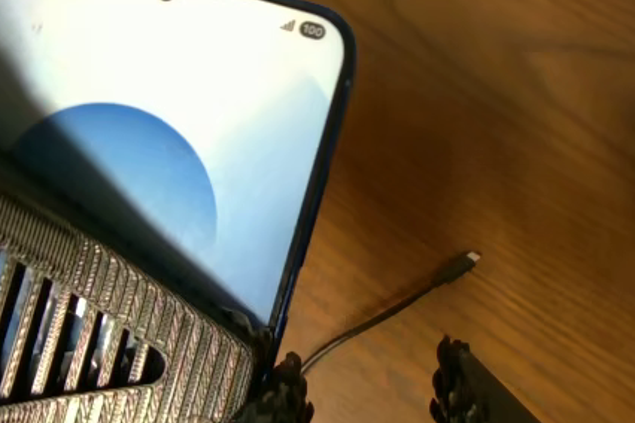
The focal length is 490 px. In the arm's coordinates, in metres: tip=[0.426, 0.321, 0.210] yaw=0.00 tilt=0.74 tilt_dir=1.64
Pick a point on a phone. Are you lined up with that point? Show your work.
Phone: at (155, 81)
Spot straight below the gripper: (371, 383)
Offset right in the image ≈ -0.034 m
Offset up in the image ≈ 0.056 m
Image right, in the arm's axes = (cos(yaw), sin(yaw)) = (cos(0.00), sin(0.00)) = (1.000, 0.000)
Image up, in the arm's axes = (-sin(yaw), cos(yaw)) = (0.000, 1.000)
Move = offset right × image right + offset up × image up = -0.034 × (1.000, 0.000) + 0.056 × (0.000, 1.000) = (-0.034, 0.056) m
Goal = tip + move = (0.426, 0.321) + (-0.034, 0.056) = (0.392, 0.377) m
Distance to move = √((-0.034)² + 0.056²) = 0.066 m
Lined up (within 0.02 m)? 0.066 ≥ 0.02, so no
